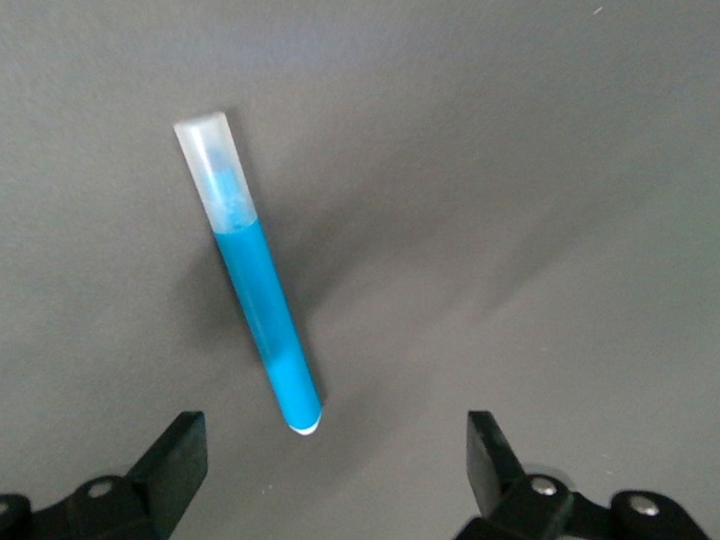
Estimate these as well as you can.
Prompt: What's the camera depth reading for the surface at (10, 59)? Answer in millimetres. Answer in JSON.
Response: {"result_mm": 125}

Prompt: need distance the surface at (10, 59) to the surface at (122, 22)
Answer in millimetres. Answer in JSON.
Response: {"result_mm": 31}

Prompt: How far into the scene is the surface at (122, 22), counting from the camera? Answer in millimetres. Answer in JSON.
Response: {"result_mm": 128}

Prompt: checking depth order, the surface at (339, 305) or the surface at (132, 12) nearer the camera? Answer in JSON.
Response: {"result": "surface at (132, 12)"}

Prompt: From this vantage point, how far off is the surface at (594, 52)? Answer in millimetres. Answer in JSON.
Response: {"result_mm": 174}

Prompt: From where the camera stands, is the surface at (674, 483) or the surface at (664, 293) closer? Answer in JSON.
Response: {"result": "surface at (664, 293)"}

Prompt: Can you estimate how far the surface at (594, 52) is from the surface at (664, 293)? Answer in millimetres. Answer in JSON.
Response: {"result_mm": 141}

